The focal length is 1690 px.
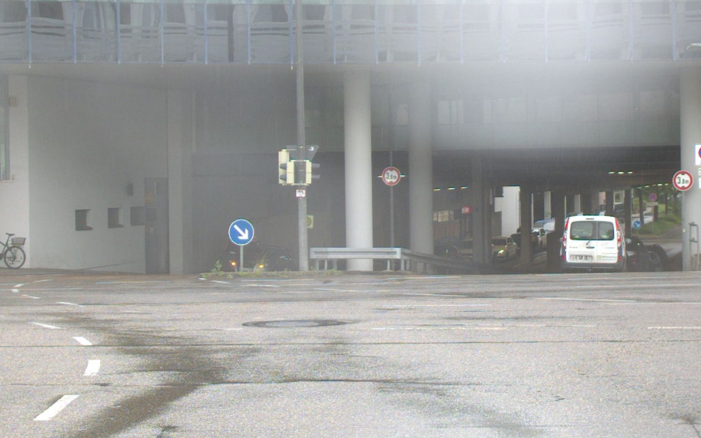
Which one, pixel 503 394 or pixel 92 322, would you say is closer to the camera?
pixel 503 394

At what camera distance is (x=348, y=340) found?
17.4 metres

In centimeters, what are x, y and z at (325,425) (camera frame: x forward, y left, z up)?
(1059, 16, -129)

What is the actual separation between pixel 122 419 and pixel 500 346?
6075 mm

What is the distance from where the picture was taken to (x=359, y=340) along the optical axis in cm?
1727

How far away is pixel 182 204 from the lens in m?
60.0

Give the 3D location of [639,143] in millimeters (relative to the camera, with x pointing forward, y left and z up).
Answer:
(56295, -9638, 2478)

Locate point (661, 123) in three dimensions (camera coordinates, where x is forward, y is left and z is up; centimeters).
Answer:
(5611, -1031, 316)

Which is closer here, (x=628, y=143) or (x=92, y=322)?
(x=92, y=322)

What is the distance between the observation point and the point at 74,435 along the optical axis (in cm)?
1033

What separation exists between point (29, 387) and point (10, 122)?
122 feet

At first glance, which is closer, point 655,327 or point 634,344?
point 634,344

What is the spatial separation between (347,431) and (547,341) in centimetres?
679

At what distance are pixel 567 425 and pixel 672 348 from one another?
558 centimetres

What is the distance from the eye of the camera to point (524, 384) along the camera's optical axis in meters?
13.0

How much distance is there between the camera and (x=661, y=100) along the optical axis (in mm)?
56033

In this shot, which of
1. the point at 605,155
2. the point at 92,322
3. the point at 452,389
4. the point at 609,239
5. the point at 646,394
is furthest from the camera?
the point at 605,155

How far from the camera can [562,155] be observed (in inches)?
2644

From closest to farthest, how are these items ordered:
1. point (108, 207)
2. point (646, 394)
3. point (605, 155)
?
1. point (646, 394)
2. point (108, 207)
3. point (605, 155)

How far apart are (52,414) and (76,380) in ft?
7.21

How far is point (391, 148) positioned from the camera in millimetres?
58747

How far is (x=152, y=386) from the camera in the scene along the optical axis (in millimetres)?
13267

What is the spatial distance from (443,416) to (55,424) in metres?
2.53
